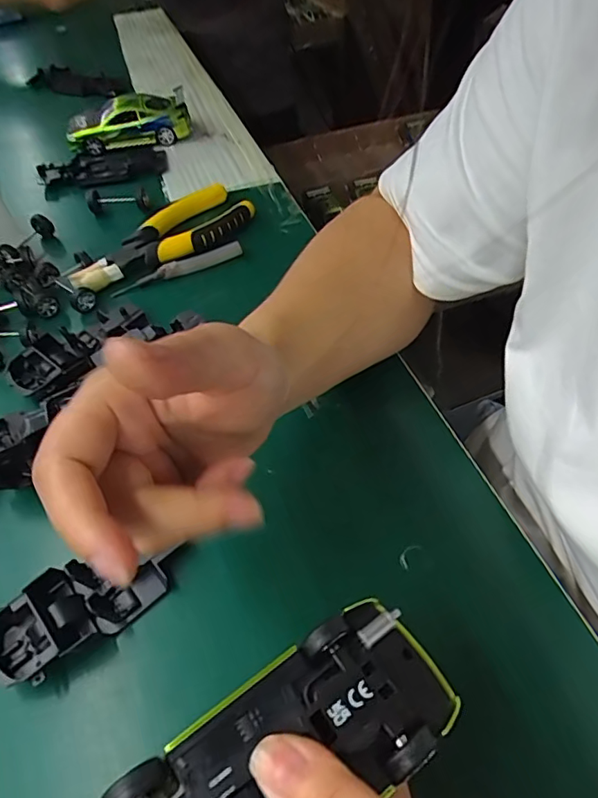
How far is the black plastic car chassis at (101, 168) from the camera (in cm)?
53.2
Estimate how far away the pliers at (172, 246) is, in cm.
44.5
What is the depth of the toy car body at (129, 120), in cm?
55.1
